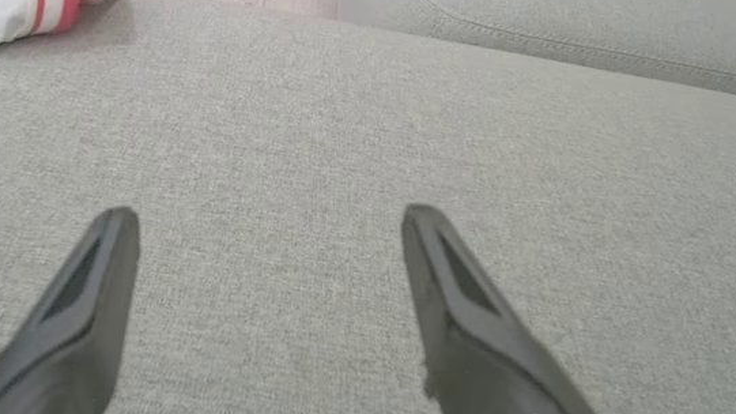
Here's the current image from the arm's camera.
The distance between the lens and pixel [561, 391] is 75 mm.
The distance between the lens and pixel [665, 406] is 234 mm.
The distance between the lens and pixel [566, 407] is 73 mm.
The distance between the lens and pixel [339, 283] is 239 mm.
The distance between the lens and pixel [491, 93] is 389 mm.
